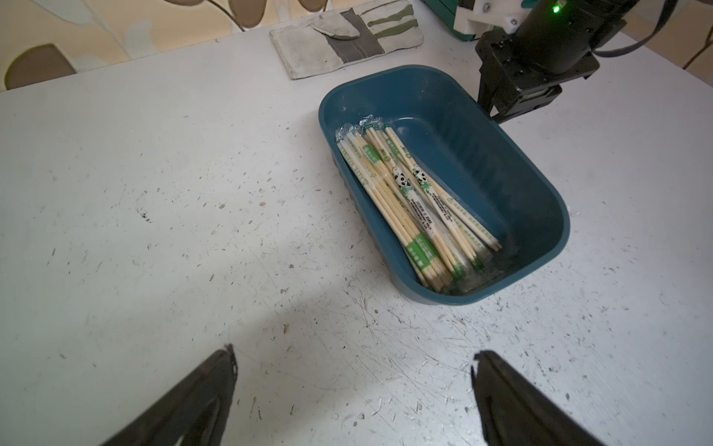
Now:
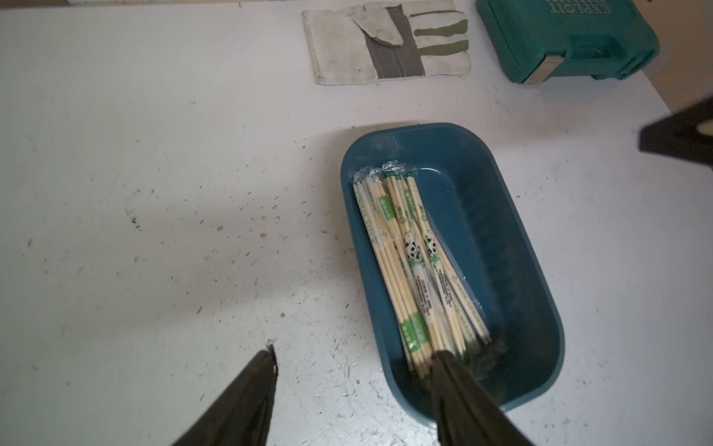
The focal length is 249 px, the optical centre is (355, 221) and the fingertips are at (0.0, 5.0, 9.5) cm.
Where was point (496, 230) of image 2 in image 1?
[476, 143]
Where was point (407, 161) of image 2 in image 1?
[382, 116]
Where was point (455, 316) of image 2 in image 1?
[458, 229]
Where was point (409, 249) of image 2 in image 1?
[399, 180]
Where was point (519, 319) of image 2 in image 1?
[520, 216]
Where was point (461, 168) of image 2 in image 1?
[431, 106]
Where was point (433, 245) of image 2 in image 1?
[422, 175]
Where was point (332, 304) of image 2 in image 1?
[338, 248]
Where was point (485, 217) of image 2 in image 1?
[463, 140]
